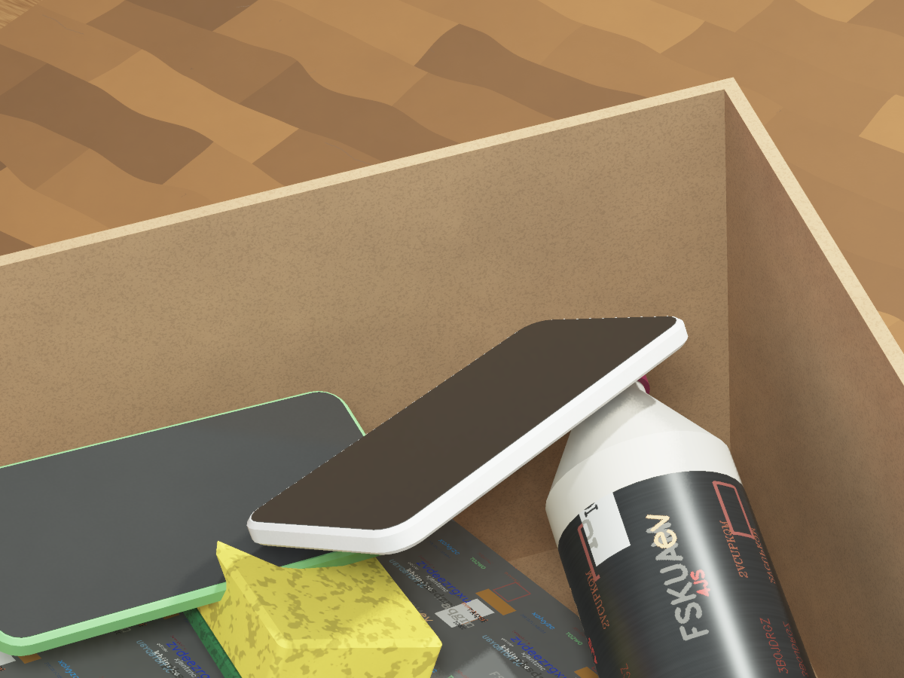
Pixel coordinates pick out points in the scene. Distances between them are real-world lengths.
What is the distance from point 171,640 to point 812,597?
0.816ft

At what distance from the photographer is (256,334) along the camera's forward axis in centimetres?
79.6

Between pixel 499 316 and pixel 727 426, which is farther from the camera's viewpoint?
pixel 727 426

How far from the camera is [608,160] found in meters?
0.785

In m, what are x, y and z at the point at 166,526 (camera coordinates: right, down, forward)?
(-0.093, 0.061, 0.721)

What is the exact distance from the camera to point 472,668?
2.461 feet

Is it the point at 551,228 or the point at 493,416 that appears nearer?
the point at 493,416

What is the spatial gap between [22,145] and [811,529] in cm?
52.8

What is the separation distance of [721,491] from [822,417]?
0.196 ft

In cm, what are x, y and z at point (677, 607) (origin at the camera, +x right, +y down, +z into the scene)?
(7.1, 8.4, 69.3)

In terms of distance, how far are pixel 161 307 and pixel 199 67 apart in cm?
44.0

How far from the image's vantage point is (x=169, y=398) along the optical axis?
806 mm

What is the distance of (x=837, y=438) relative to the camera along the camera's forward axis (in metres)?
0.748

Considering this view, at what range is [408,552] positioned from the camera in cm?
81.0

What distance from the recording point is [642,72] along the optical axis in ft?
3.777

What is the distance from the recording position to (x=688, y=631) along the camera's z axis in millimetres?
688

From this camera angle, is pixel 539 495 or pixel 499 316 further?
pixel 539 495

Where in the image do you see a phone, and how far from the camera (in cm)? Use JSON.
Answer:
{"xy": [465, 435], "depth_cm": 70.1}
